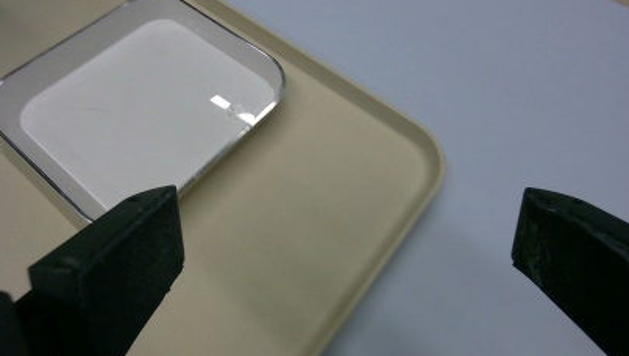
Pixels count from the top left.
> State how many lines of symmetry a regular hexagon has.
A regular hexagon has six lines of symmetry.
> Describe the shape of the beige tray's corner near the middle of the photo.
Rounded
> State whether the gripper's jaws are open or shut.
The gripper's jaws are open.
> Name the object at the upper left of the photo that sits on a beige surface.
It is a shallow, clear-sided tray or dish with a pale bottom.
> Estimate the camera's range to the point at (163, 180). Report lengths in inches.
8.4 inches
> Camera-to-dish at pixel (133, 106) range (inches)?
9.3 inches
